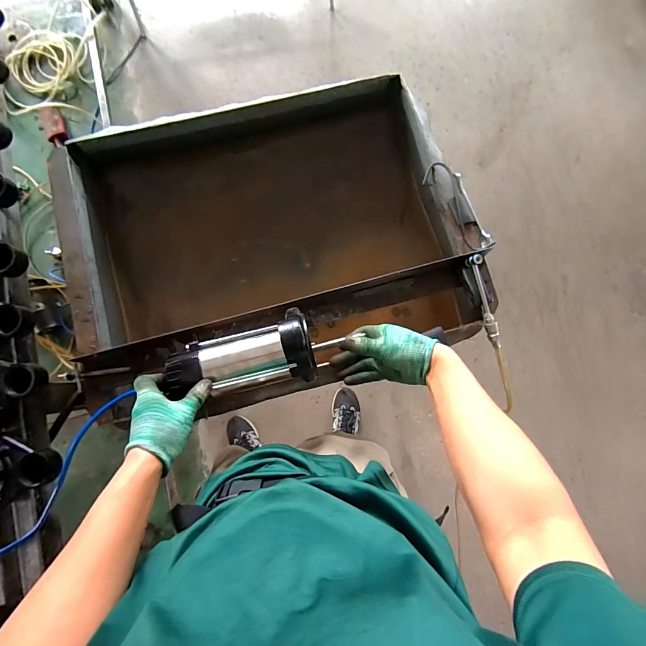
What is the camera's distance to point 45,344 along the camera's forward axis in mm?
1345

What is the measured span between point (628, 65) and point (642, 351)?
1.28m

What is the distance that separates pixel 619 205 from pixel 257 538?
181.2 cm

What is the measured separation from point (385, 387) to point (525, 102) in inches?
55.06

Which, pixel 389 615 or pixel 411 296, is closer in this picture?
pixel 389 615

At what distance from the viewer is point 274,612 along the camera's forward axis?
0.786 feet

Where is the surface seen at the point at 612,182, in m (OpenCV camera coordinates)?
(1.192, -0.579, 1.441)

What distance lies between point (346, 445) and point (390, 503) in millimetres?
207

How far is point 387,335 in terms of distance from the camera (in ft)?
1.71

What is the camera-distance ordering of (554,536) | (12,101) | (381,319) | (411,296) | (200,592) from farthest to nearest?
(12,101), (381,319), (411,296), (554,536), (200,592)

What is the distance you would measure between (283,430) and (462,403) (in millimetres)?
1034

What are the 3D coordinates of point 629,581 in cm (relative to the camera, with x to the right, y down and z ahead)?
(117.0, 98.7, 133.6)

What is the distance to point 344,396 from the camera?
1343mm

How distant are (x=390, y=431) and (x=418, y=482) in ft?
0.68

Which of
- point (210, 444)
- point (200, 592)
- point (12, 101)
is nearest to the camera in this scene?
point (200, 592)

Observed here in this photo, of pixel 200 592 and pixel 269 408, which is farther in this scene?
pixel 269 408

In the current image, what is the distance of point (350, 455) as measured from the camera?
560 millimetres

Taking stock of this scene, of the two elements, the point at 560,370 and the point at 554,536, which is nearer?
the point at 554,536

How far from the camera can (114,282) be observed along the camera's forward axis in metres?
0.74

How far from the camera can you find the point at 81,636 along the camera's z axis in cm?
31.1

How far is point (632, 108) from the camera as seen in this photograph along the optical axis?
59.89 inches

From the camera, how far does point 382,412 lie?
1387 millimetres

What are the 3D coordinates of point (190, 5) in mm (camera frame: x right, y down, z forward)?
(-626, -1500, 1651)
